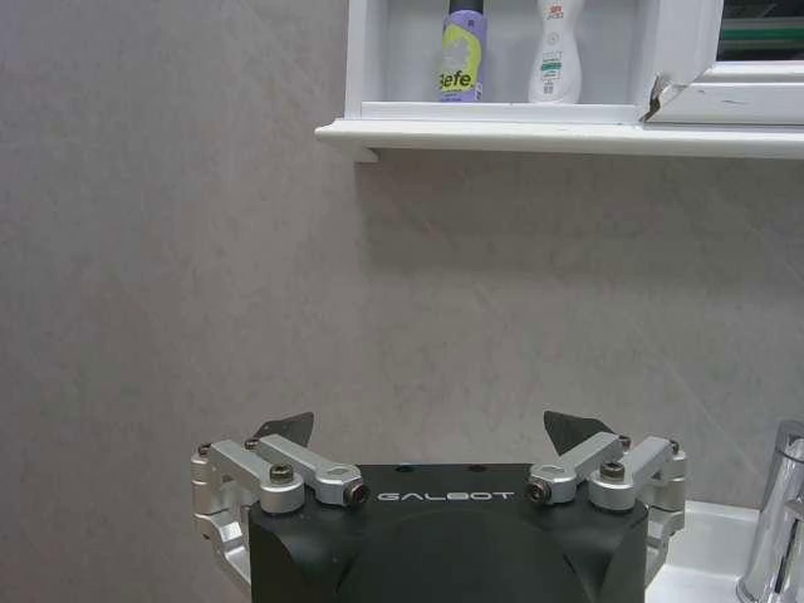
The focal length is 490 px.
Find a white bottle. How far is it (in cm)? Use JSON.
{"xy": [557, 76], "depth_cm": 44.2}
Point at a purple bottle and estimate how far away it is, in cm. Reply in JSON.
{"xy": [461, 65], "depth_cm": 46.1}
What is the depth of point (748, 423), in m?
0.523
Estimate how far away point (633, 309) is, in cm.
52.9
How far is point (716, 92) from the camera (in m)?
0.392
